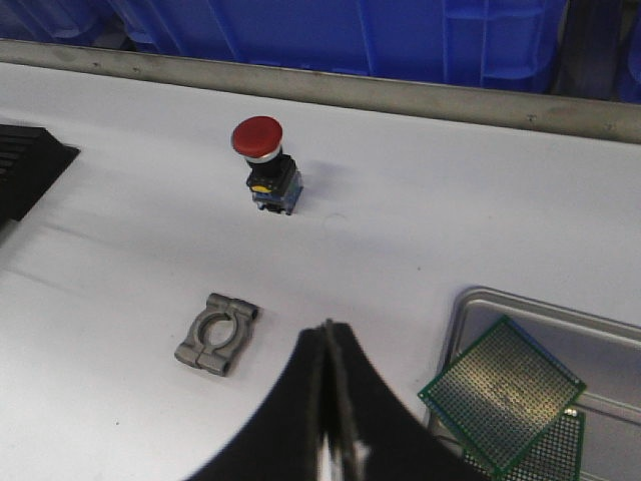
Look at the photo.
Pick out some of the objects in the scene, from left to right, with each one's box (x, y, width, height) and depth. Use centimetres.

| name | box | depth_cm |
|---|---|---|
| black ridged plastic part | [0, 125, 79, 96] | 46.5 |
| blue plastic bin | [109, 0, 457, 91] | 36.6 |
| gray metal bracket | [174, 293, 85, 83] | 33.6 |
| green perforated board | [419, 317, 166, 161] | 29.6 |
| gray tray | [426, 288, 215, 193] | 30.0 |
| green perforated board | [463, 409, 122, 72] | 27.2 |
| blue plastic bin | [617, 7, 24, 96] | 37.1 |

